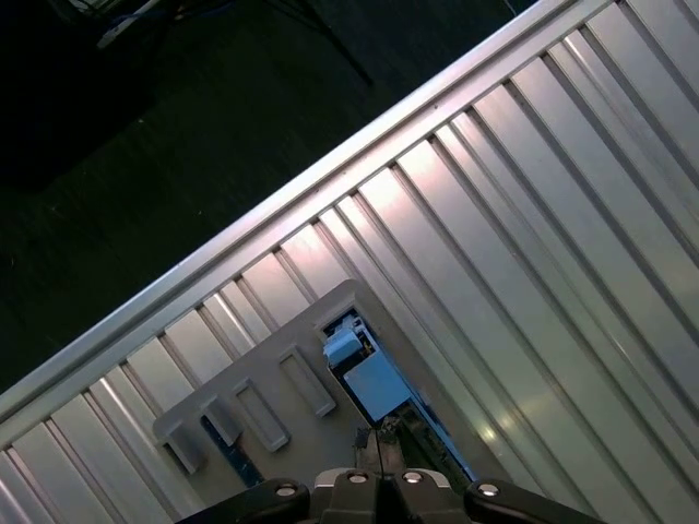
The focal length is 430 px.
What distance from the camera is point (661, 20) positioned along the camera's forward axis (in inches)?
14.06

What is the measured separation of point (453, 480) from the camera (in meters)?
0.201

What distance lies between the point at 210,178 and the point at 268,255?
903 mm

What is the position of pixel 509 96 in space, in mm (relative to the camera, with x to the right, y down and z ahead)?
(134, -142, 359)

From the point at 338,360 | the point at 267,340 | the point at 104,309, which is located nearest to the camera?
the point at 338,360

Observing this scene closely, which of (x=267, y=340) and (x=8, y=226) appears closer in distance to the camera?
(x=267, y=340)

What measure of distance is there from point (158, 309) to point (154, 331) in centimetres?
1.8

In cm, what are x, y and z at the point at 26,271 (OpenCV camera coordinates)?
(-88.6, 1.2, 117.2)

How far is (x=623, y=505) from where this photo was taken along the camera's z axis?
0.353 metres

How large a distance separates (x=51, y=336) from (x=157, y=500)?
1.050m

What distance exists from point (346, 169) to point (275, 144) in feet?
2.873

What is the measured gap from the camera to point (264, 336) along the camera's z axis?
1.160ft

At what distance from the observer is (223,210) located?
1.168 meters

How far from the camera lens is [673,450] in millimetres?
353

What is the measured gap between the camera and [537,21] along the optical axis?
359 millimetres

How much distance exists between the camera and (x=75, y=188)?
3.846 feet

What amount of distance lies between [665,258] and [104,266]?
1.238 m

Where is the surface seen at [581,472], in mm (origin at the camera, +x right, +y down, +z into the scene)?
(192, 170, 353)

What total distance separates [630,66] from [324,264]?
0.305 metres

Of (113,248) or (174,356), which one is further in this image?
(113,248)

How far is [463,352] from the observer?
13.96 inches

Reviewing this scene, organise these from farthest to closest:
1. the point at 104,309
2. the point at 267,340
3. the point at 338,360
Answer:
the point at 104,309 → the point at 267,340 → the point at 338,360

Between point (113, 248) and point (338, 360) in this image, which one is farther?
point (113, 248)
